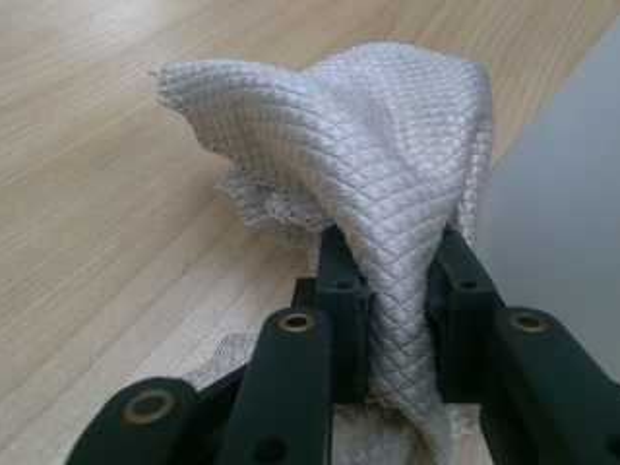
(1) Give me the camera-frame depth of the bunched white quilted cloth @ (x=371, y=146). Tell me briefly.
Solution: Approximately 3.3 inches.
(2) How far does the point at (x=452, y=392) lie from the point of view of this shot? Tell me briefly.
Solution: About 3.0 inches.
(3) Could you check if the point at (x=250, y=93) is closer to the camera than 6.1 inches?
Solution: yes
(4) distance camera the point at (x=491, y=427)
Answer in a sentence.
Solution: It's roughly 2.8 inches from the lens.
